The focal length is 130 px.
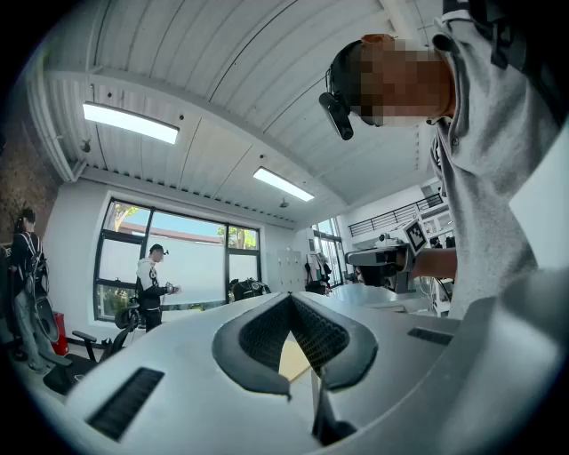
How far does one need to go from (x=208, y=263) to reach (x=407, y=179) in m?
4.749

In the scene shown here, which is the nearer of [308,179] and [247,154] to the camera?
[247,154]

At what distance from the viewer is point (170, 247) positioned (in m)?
2.139

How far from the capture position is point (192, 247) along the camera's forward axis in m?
2.472

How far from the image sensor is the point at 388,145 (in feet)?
5.341

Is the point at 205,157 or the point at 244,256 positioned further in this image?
the point at 244,256

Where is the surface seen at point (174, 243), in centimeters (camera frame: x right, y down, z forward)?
(-227.0, 33.2, 222.1)

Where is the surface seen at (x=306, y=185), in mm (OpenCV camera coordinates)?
(369, -815, 2553)

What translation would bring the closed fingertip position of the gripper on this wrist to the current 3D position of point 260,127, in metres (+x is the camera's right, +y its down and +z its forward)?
(-0.338, -1.250, 1.271)

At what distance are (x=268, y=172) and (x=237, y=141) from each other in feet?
1.908

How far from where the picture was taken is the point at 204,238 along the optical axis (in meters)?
2.705

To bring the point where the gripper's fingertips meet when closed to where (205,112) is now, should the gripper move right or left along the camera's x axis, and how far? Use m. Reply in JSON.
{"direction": "left", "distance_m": 0.788}

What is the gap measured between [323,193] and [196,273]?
3.224m

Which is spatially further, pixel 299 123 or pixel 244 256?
pixel 244 256

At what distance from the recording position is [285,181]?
1888mm

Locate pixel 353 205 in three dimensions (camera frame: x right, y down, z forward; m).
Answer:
(1.650, -0.525, 3.139)

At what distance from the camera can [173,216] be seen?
2.321m

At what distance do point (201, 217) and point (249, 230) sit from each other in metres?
1.315

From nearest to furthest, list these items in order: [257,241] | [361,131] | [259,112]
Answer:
[259,112] < [361,131] < [257,241]

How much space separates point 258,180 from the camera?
230.1cm

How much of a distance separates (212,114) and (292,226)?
3.658 meters

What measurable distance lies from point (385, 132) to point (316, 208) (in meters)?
2.404

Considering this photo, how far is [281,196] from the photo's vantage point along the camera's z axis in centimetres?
288.2

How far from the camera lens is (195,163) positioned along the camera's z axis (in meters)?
1.704

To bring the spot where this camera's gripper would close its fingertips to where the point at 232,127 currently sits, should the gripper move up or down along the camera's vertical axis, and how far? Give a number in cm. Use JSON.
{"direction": "up", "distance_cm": 109.0}

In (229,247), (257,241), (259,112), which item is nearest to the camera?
(259,112)

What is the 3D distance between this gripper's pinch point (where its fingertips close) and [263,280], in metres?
3.572
